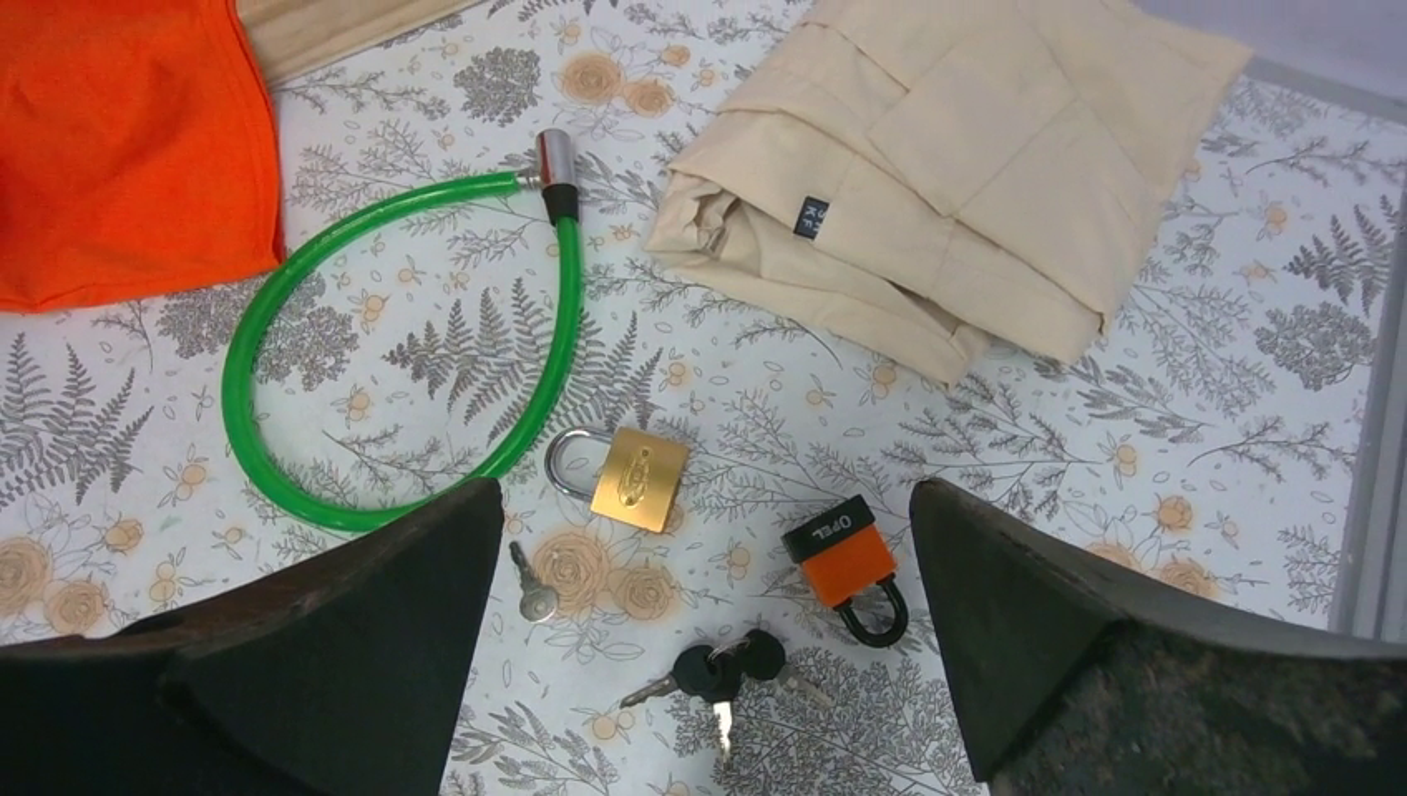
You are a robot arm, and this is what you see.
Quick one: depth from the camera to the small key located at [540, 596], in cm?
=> 36.8 cm
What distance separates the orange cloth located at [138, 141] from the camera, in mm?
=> 425 mm
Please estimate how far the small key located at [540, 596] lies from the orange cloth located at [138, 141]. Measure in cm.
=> 36.6 cm
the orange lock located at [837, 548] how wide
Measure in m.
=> 0.043 m
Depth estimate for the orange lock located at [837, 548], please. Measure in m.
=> 0.355 m
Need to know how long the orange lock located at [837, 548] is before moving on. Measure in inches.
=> 2.9 in
